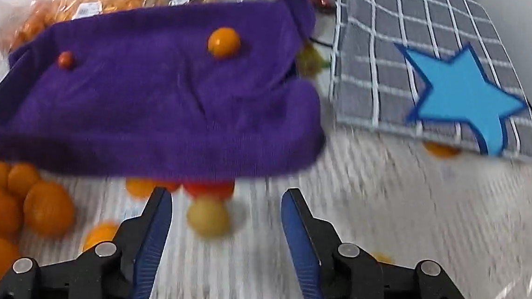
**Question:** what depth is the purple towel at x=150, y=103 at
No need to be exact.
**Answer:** 0.25 meters.

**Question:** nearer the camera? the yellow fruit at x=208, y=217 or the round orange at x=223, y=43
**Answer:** The yellow fruit.

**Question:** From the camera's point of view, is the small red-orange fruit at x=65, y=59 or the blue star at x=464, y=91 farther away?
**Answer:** The small red-orange fruit.

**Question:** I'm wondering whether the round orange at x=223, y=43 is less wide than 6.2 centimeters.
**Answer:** Yes.

